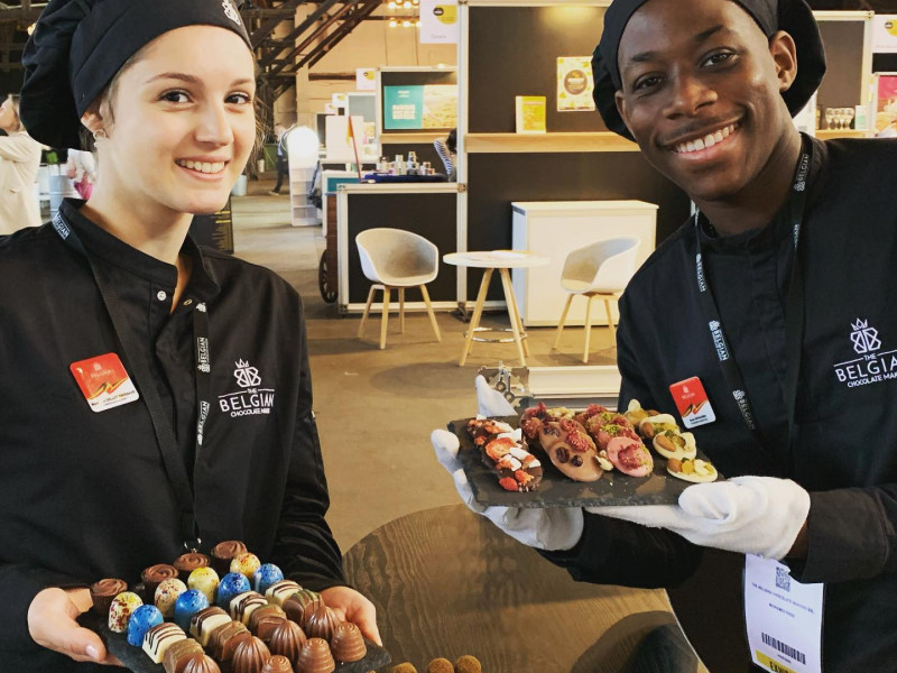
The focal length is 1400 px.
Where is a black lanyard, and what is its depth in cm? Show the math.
Position in the image: (150, 386)
Opposite edges: (59, 214), (201, 541)
Span in pixels = √((201 - 59)² + (541 - 214)²) = 357 px
Real span ≈ 31.3 cm
Distance from the camera = focal length × real span / span in pixels = 1400 × 31.3 / 357 = 122.7 cm
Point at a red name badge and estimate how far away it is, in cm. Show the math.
Position in the image: (103, 381)
Opposite edges: (72, 362), (133, 400)
Span in pixels = √((133 - 72)² + (400 - 362)²) = 72 px
Real span ≈ 6.3 cm
Distance from the camera = focal length × real span / span in pixels = 1400 × 6.3 / 72 = 122.5 cm
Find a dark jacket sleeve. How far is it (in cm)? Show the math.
Position in the image: (306, 499)
Opposite edges: (299, 300), (308, 587)
Span in pixels = √((308 - 299)² + (587 - 300)²) = 287 px
Real span ≈ 27.8 cm
Distance from the camera = focal length × real span / span in pixels = 1400 × 27.8 / 287 = 135.6 cm
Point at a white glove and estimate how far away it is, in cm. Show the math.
Position in the image: (730, 515)
Opposite edges: (589, 510), (806, 515)
Span in pixels = √((806 - 589)² + (515 - 510)²) = 217 px
Real span ≈ 19.0 cm
Distance from the camera = focal length × real span / span in pixels = 1400 × 19.0 / 217 = 122.6 cm
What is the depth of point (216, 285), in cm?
130.7
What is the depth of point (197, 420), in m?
1.251
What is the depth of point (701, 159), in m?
1.314
